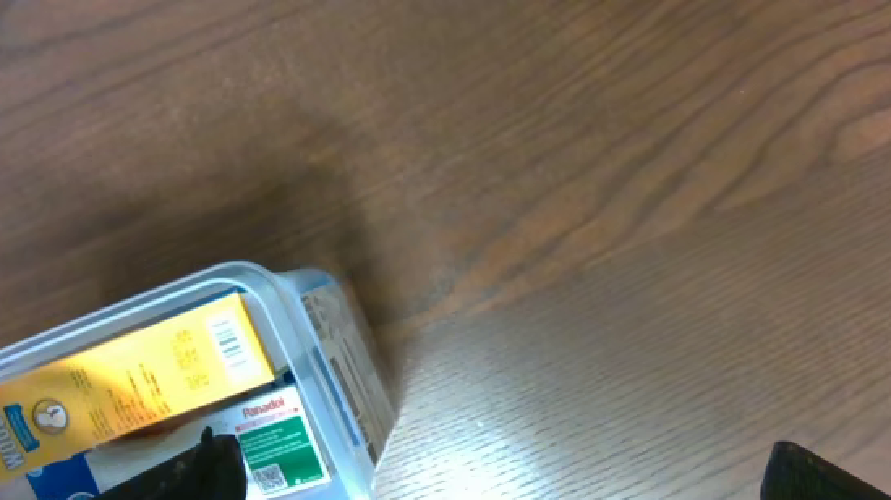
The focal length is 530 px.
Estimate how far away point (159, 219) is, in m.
0.297
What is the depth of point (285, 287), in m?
0.227
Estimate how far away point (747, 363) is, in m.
0.304
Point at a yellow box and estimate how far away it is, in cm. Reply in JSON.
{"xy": [188, 361], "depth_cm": 21.8}
